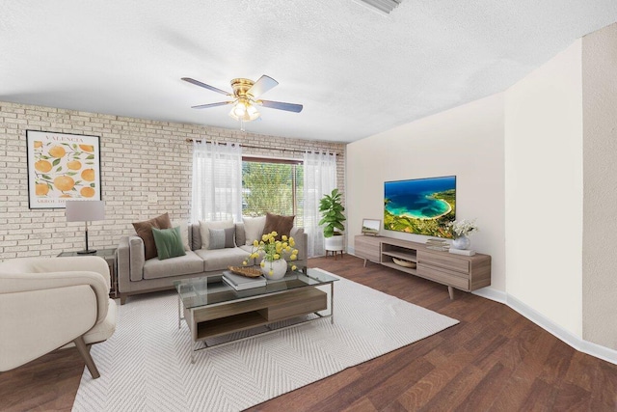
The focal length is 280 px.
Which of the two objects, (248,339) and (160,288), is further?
(160,288)

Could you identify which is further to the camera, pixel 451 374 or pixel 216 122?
pixel 216 122

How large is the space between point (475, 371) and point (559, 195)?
5.77ft

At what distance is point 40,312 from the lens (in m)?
1.75

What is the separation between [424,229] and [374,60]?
2645mm

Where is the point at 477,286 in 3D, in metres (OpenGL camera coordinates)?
(1.95, -0.92, -3.25)

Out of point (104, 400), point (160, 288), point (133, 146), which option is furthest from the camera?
point (133, 146)

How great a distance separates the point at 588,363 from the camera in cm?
209

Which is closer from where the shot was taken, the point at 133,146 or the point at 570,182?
the point at 570,182

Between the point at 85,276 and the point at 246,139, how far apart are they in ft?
12.3

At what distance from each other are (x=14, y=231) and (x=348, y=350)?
14.7ft

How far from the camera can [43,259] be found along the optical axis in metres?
2.30

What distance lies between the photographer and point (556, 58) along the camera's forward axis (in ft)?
8.32

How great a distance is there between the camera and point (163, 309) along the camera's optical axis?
3.15 meters

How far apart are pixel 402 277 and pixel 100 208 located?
4.26m

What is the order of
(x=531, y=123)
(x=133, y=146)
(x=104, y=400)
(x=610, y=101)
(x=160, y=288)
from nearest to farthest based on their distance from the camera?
(x=104, y=400) → (x=610, y=101) → (x=531, y=123) → (x=160, y=288) → (x=133, y=146)

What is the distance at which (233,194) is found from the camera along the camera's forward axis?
5004mm

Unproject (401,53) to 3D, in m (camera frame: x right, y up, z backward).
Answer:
(0.81, 1.33, -2.46)

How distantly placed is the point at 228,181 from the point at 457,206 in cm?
367

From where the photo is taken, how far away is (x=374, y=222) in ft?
17.2

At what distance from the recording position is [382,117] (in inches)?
169

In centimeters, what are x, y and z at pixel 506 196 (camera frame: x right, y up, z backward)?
(231, 11, -328)

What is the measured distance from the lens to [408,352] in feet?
7.38
